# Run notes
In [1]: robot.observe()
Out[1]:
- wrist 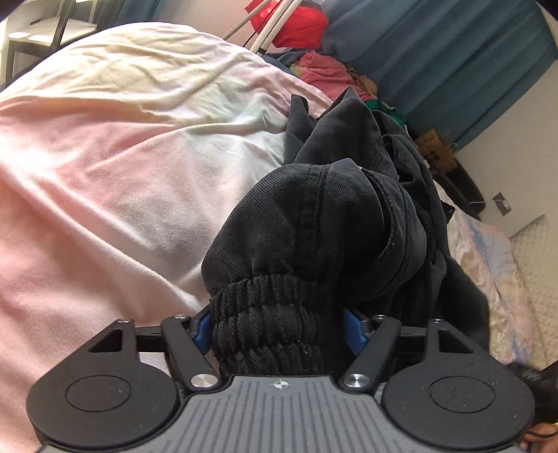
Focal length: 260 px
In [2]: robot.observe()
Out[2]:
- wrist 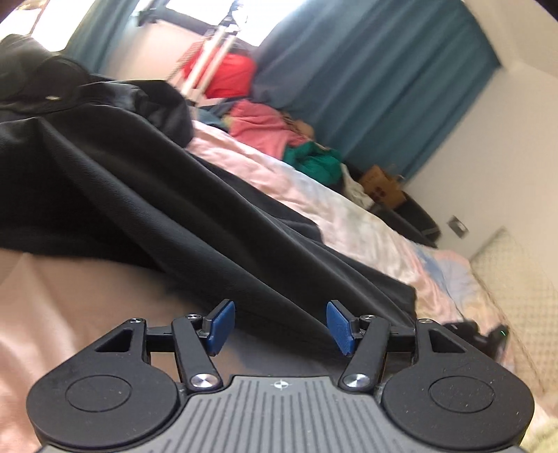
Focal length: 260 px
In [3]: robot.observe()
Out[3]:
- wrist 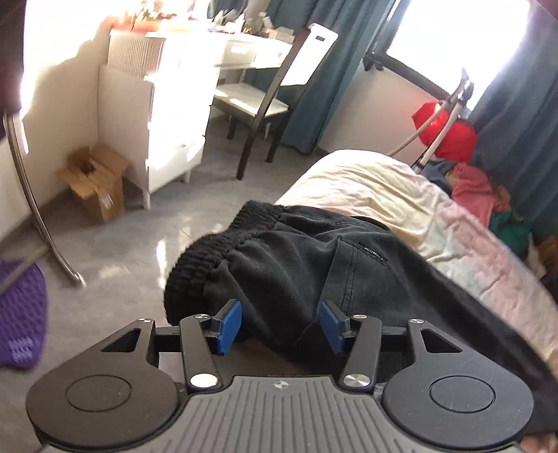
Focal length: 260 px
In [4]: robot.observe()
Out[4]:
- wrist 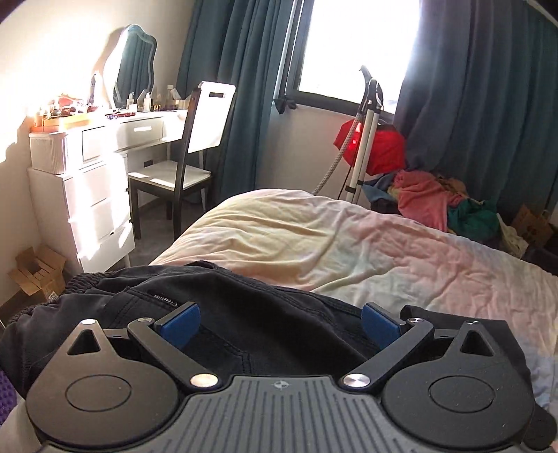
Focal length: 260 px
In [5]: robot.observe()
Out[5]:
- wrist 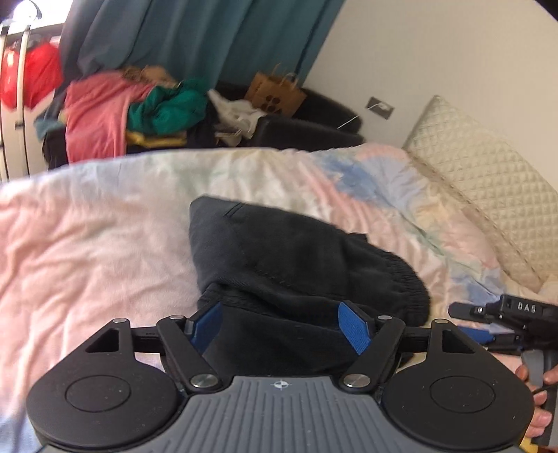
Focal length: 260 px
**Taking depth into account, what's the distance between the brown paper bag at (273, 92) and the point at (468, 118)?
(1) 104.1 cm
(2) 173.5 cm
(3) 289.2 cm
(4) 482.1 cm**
(1) 104.1 cm

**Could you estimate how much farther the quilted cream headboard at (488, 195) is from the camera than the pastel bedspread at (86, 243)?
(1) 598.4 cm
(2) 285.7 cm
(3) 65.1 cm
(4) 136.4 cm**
(3) 65.1 cm

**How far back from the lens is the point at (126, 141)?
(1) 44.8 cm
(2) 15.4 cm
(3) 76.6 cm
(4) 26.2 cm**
(3) 76.6 cm

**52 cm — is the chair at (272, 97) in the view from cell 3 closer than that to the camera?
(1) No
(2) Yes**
(1) No

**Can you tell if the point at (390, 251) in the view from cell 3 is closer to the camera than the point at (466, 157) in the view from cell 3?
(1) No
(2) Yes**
(2) Yes

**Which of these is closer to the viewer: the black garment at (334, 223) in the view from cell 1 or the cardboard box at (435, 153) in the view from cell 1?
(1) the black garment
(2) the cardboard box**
(1) the black garment

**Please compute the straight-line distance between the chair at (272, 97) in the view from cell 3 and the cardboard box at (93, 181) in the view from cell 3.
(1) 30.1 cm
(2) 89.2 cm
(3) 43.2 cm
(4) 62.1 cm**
(2) 89.2 cm

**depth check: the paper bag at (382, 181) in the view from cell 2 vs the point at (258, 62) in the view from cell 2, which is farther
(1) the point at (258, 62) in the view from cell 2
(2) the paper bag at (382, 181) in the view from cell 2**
(2) the paper bag at (382, 181) in the view from cell 2

